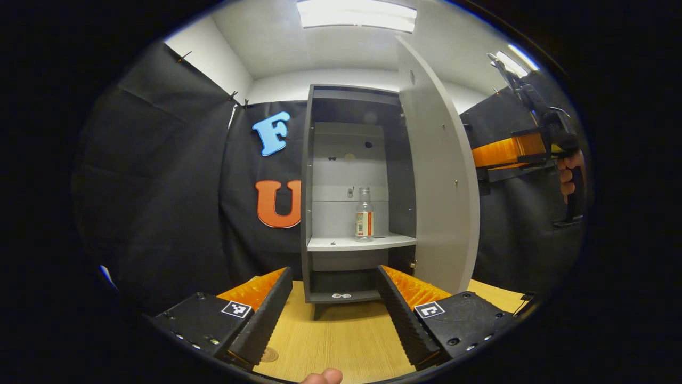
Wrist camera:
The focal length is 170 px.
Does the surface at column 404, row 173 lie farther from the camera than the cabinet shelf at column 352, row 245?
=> yes
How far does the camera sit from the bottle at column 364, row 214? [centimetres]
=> ~53.8 cm
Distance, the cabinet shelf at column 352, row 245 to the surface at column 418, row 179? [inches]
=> ~11.6 in
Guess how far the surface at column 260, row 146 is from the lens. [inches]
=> ~38.6 in
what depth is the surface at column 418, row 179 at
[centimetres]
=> ~48.2 cm
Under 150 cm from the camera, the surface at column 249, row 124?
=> yes
